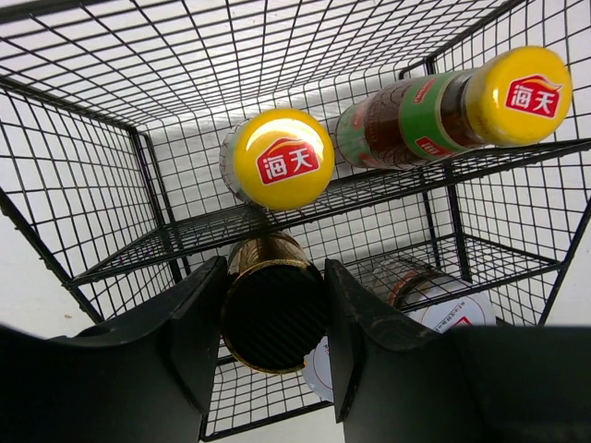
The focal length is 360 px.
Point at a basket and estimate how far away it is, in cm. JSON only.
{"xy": [114, 117], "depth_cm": 23.8}
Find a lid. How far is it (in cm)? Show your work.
Position in the image: (283, 156)
Endpoints: (283, 109), (283, 209)
Apparent size = 209 - 109 = 100 px
Actual size ~ 3.2 cm
Depth = focal length * actual size / apparent size = 360 * 3.2 / 100 = 11.5 cm
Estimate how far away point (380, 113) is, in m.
0.203
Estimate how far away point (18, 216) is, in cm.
12.6
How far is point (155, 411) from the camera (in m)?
0.072
